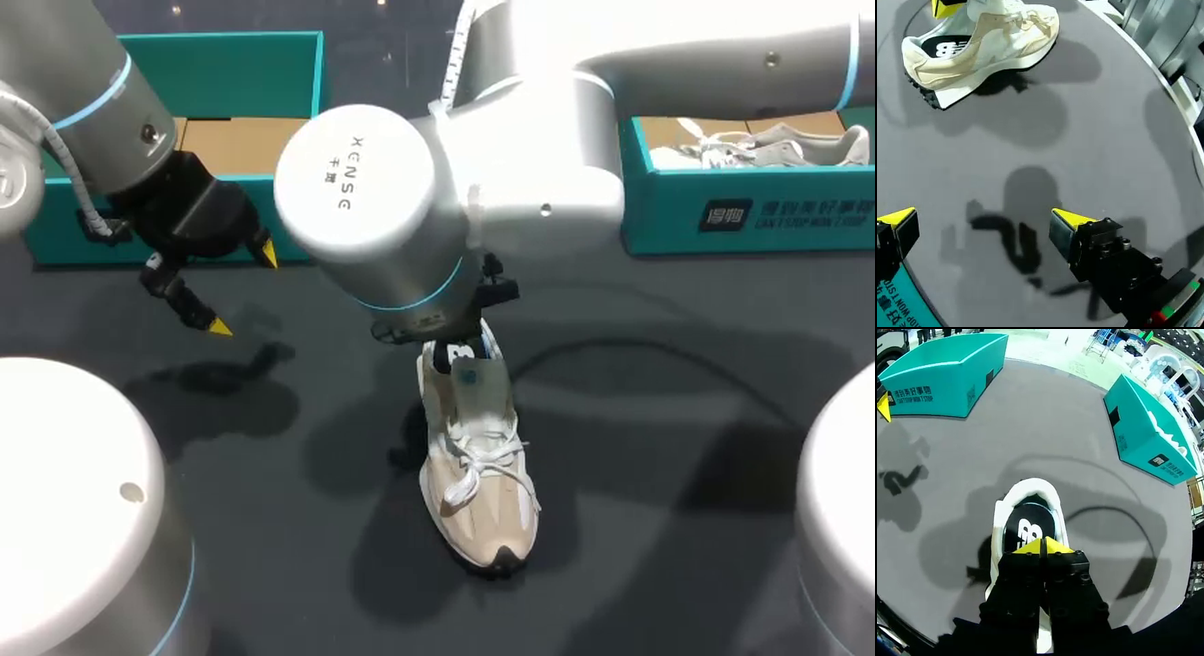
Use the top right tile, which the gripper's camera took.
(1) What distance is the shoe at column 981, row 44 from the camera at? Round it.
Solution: 19 centimeters
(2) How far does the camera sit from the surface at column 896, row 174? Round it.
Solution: 22 centimeters
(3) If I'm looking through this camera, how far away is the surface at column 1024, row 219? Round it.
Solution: 24 centimeters
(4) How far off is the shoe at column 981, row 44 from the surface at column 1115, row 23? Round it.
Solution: 40 centimeters
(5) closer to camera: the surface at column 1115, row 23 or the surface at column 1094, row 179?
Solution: the surface at column 1094, row 179
